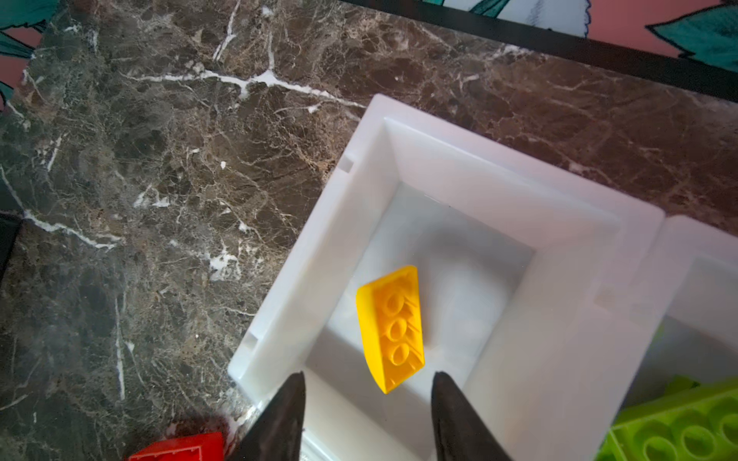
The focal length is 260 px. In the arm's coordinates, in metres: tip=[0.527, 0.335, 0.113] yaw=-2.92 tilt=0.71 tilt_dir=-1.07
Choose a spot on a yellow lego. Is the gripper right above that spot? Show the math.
Yellow lego: at (393, 327)
Going straight down, the gripper lands at: (387, 357)
Gap right in the picture ≈ 0.003 m
Gap up in the picture ≈ 0.014 m
Picture right, in the arm's axes = (cos(yaw), sin(yaw)) = (cos(-2.92), sin(-2.92)) = (-0.976, -0.220)
Picture up, in the arm's axes = (-sin(yaw), cos(yaw)) = (0.220, -0.976)
Move = gap right × picture right + gap up × picture up = 0.003 × (-0.976, -0.220) + 0.014 × (0.220, -0.976) = (0.000, -0.014) m
Target = tip + move = (0.527, 0.335) + (0.000, -0.014) = (0.527, 0.321) m
Distance to move = √(0.000² + (-0.014)²) = 0.014 m
Lined up (within 0.02 m)? 0.014 < 0.02, so yes
